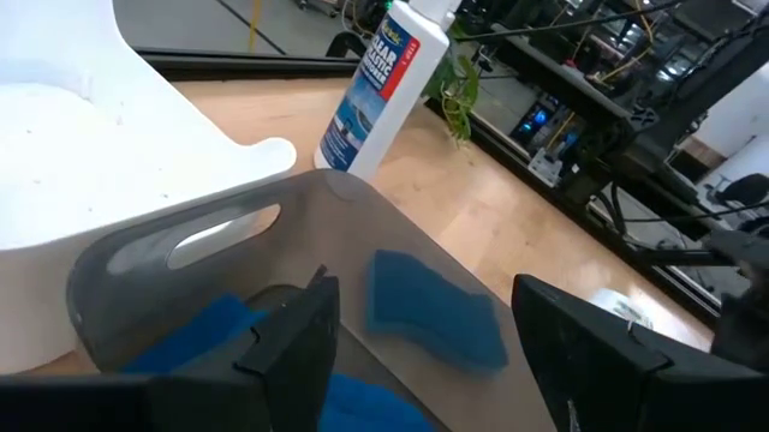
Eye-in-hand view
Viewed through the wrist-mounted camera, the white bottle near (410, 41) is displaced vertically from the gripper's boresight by eight centimetres up.
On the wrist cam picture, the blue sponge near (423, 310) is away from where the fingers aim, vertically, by six centimetres down.
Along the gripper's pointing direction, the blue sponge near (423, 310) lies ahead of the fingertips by nine centimetres.
